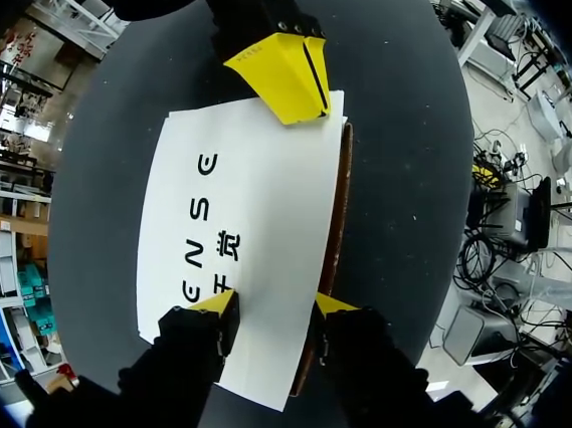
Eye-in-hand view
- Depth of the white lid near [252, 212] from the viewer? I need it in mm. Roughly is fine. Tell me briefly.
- Maybe 101 millimetres.
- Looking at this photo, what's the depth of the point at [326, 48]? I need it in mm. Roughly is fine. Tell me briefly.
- It's about 161 millimetres away.
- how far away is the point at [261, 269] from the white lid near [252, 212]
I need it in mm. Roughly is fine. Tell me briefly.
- It's about 28 millimetres.
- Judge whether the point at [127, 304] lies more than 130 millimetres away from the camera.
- yes
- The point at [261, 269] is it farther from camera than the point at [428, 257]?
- no
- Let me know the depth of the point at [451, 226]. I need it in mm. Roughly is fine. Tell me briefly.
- The point at [451, 226] sits about 135 millimetres away.
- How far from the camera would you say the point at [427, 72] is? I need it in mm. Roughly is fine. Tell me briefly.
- It's about 143 millimetres away.
